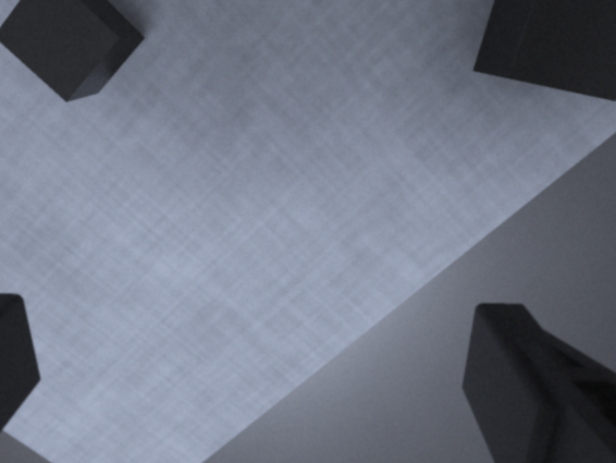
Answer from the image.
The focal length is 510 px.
The distance from the camera to pixel <589, 264> comes out to 21 cm.
Between the block near <566, 34> and pixel <294, 365>, the one more in the foreground is the block near <566, 34>.
Looking at pixel <69, 360> and the cube near <69, 36>, what sits nearer the lens is the cube near <69, 36>.
From where the picture was taken, pixel <576, 246> is about 20 cm away.
